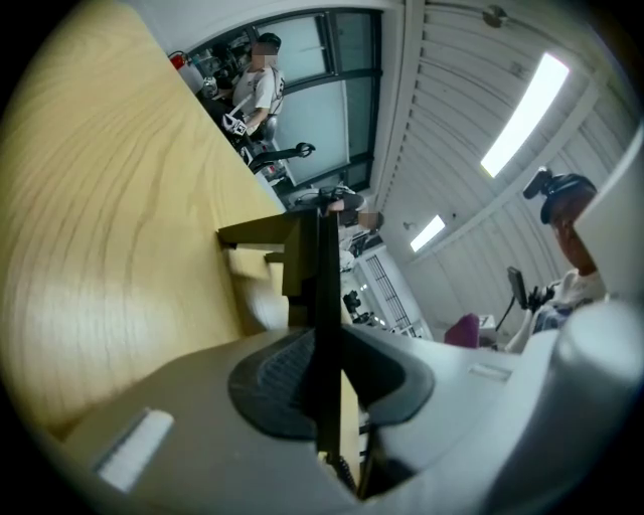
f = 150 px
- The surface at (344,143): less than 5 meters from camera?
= yes
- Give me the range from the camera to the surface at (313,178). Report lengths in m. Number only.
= 2.72
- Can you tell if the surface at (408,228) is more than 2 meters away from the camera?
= yes
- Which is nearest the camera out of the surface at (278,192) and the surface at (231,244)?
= surface at (231,244)
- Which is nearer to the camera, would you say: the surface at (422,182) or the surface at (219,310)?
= surface at (219,310)
